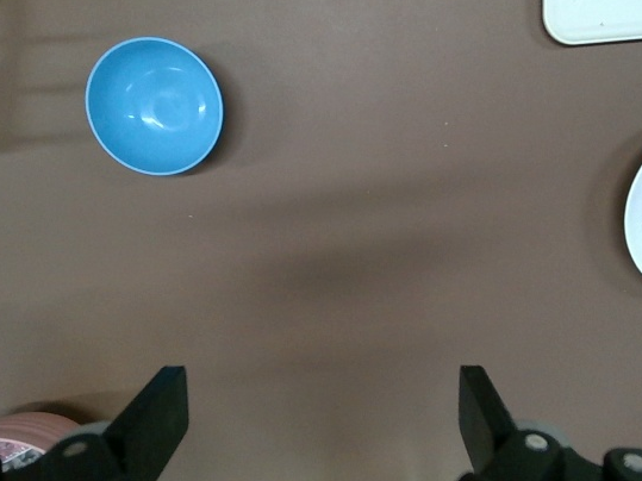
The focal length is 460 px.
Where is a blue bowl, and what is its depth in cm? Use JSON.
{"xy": [153, 95], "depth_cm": 49.2}
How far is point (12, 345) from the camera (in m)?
0.562
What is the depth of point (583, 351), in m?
0.577
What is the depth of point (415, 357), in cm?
57.4
